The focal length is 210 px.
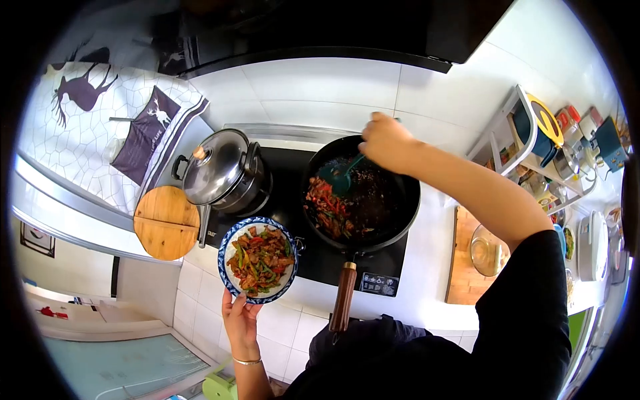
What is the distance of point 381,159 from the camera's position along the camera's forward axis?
1.019 ft

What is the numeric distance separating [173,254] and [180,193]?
0.231m

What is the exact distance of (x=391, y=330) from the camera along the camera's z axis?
1.262 feet

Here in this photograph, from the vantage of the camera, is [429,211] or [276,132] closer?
[429,211]

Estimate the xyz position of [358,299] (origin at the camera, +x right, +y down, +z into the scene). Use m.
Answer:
(0.094, 0.273, 0.543)

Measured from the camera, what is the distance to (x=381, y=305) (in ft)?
1.739

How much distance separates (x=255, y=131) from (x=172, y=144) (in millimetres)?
400

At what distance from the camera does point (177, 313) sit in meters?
1.272

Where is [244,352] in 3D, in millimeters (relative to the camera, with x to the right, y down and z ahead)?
(-156, 282, 292)

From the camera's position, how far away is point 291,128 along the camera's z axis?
2.590 ft

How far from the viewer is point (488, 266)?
1.610 feet

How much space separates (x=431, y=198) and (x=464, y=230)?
0.528ft

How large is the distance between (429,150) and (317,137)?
572mm

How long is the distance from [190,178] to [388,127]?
53.7cm

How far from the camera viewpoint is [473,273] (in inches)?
19.98

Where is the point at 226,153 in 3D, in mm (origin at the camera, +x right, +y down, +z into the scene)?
(-286, -147, 526)

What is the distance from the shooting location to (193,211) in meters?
0.658

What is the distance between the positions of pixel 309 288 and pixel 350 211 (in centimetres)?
94.4

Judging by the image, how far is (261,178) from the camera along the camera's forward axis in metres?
0.610
